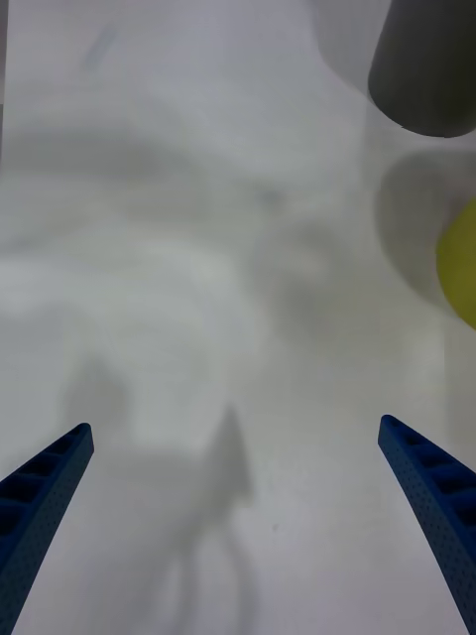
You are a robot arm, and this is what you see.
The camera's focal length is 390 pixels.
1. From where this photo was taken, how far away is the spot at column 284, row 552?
I'd estimate 29.3 centimeters.
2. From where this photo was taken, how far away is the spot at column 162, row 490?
I'd estimate 29.5 centimeters.
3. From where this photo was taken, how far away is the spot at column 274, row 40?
I'd estimate 51.9 centimeters.
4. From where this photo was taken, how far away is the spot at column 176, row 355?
I'd estimate 33.7 centimeters.
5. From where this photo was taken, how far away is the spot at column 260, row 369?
I'd estimate 34.1 centimeters.
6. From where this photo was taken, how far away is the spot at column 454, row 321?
I'd estimate 39.1 centimeters.
